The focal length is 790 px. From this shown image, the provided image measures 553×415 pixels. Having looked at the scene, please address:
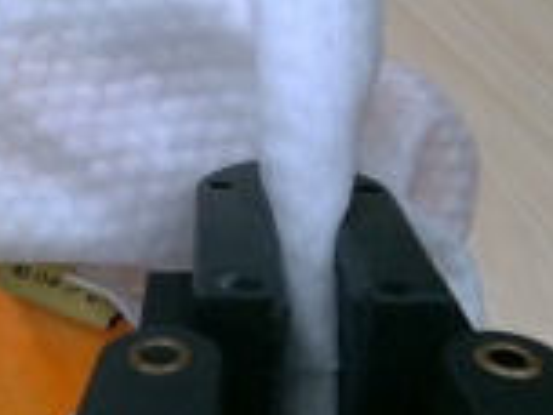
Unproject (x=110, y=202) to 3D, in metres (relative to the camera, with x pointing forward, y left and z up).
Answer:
(0.105, 0.022, 0.001)

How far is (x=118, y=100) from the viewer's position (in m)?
0.102

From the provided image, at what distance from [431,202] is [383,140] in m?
0.017

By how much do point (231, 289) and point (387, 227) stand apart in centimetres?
2.3

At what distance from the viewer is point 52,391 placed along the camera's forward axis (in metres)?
0.118

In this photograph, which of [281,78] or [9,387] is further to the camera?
[9,387]

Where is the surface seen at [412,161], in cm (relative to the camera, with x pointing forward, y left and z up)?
(12.3, -2.1, 0.7)

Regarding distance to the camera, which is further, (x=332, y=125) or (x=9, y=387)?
(x=9, y=387)

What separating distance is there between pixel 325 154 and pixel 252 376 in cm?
2.8

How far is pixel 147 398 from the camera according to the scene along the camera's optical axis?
0.206ft

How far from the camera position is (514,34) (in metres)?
0.311

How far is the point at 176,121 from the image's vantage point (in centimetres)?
10.3

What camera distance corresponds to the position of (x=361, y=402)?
7.7cm

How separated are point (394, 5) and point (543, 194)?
9.9 centimetres

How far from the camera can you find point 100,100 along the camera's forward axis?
0.103 meters

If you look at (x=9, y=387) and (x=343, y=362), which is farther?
(x=9, y=387)

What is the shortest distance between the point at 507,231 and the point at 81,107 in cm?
18.2

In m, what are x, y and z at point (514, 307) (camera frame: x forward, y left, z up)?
(0.239, -0.069, -0.029)

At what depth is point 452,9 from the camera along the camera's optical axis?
0.317m

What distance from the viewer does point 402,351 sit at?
0.076 meters

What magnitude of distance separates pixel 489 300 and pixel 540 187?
0.050 metres
